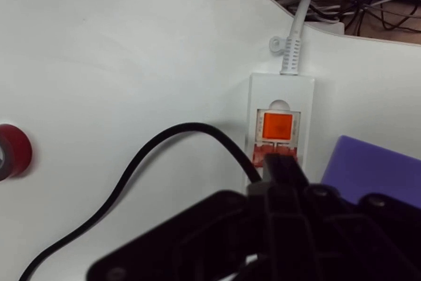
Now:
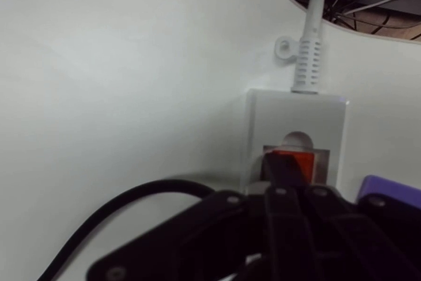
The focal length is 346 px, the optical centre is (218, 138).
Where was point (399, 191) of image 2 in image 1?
[360, 146]
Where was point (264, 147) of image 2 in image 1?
[258, 110]
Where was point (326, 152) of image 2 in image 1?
[299, 113]
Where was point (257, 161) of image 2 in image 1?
[253, 119]
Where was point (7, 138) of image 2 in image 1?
[93, 104]
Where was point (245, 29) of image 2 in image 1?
[251, 31]
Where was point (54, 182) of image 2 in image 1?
[122, 135]
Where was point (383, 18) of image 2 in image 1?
[411, 8]
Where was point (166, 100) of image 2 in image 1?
[196, 80]
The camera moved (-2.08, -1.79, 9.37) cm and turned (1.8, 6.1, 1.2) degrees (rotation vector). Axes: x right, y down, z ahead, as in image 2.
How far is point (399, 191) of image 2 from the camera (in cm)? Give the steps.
Match in image 1: (360, 146)
Lens distortion: small
With the camera's turn undone = (360, 146) rotated by (-1.8, -6.1, -1.2) degrees = (319, 154)
Shift in x = 319 - 399 = -80 px
Pixels from centre = 319 - 218 = 101 px
Depth = (focal length * move right - pixels from centre * move ahead) / shift = (346 * (-2.08) - 101 * 9.37) / (-80) = (-719.68 - 946.37) / (-80) = -1666.05 / (-80) = 20.8 cm
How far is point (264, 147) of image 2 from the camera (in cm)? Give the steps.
Match in image 1: (258, 110)
Lens distortion: small
With the camera's turn undone = (258, 110) rotated by (-1.8, -6.1, -1.2) degrees = (220, 121)
Shift in x = 220 - 264 = -44 px
Pixels from centre = 220 - 218 = 2 px
Depth = (focal length * move right - pixels from centre * move ahead) / shift = (346 * (-2.08) - 2 * 9.37) / (-44) = (-719.68 - 18.74) / (-44) = -738.42 / (-44) = 16.8 cm
